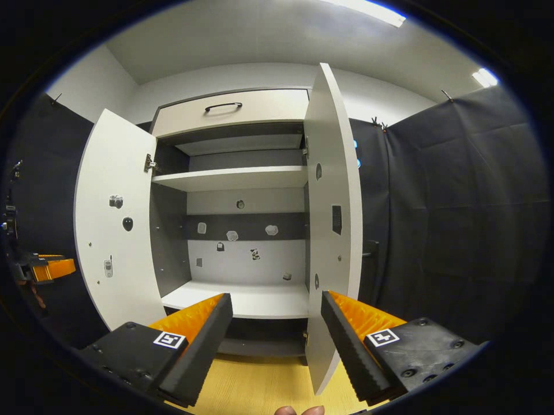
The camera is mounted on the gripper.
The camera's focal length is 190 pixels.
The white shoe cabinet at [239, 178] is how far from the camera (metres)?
0.535 metres
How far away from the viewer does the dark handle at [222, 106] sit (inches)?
18.4 inches
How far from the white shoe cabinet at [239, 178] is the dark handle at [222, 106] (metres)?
0.265 metres
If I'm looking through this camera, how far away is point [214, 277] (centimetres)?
71.9 centimetres
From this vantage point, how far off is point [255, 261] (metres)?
0.738 metres
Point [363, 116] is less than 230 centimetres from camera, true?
yes
